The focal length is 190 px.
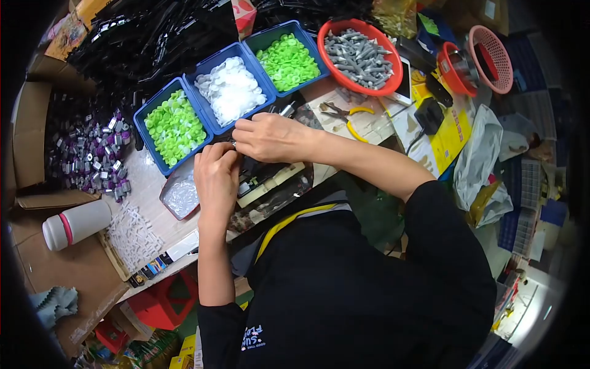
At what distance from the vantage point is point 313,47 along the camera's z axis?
0.962 ft

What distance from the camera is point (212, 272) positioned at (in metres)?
0.254

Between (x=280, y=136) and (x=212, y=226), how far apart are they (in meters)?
0.161

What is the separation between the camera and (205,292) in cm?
25.9

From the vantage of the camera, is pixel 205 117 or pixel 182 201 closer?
pixel 205 117

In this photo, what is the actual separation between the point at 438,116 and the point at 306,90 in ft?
1.114

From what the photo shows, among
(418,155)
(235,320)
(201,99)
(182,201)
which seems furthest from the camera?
(418,155)

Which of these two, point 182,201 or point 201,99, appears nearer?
point 201,99

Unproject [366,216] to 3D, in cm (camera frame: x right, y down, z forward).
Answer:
(40.4, 20.1, 99.2)

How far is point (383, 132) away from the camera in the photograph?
0.385m

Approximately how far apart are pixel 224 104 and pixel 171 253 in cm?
32.8

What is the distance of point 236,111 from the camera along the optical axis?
30.0 centimetres

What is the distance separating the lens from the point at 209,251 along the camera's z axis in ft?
0.830

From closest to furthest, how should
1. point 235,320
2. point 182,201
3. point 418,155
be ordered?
point 235,320
point 182,201
point 418,155

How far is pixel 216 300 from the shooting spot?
0.256m

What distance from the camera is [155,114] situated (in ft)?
0.859

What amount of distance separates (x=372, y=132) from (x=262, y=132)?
25.9 cm

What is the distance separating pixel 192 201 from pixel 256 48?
0.324 m

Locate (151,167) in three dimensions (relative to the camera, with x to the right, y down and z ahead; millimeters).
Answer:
(-294, -25, 306)

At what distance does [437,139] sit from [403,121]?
148 mm

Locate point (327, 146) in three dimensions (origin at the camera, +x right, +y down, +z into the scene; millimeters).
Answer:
(47, -48, 266)

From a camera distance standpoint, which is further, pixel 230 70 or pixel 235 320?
pixel 230 70

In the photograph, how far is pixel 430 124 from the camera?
364 millimetres
